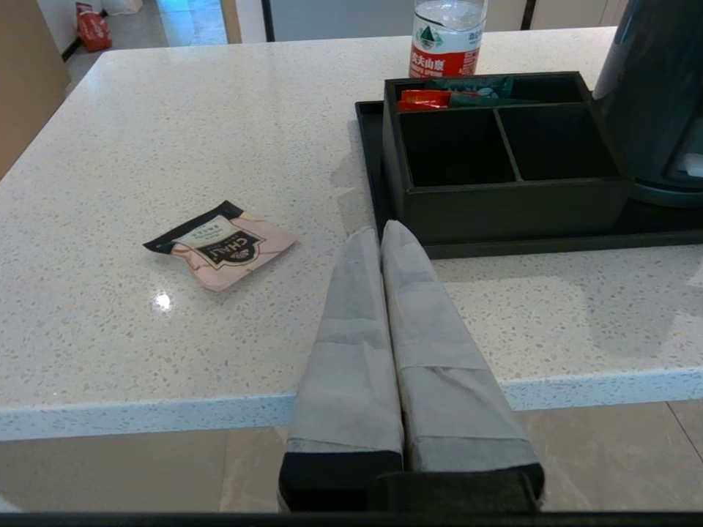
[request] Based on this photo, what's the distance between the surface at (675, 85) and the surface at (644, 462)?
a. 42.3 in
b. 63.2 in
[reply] a
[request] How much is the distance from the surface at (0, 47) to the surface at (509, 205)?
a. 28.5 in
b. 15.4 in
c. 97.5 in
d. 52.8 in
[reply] c
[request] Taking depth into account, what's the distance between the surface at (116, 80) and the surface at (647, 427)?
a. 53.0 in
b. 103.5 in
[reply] a
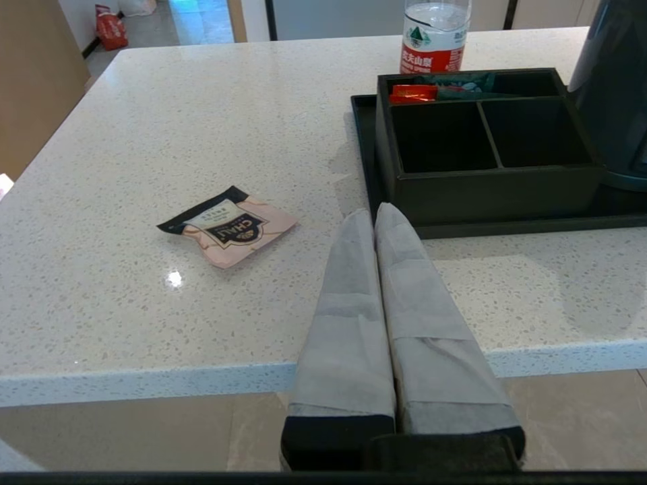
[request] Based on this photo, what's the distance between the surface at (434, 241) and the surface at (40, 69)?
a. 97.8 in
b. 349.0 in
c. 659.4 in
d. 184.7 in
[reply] a
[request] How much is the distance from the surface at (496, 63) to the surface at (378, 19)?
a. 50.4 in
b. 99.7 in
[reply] a
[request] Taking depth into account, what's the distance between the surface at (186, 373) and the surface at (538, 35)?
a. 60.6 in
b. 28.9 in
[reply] b
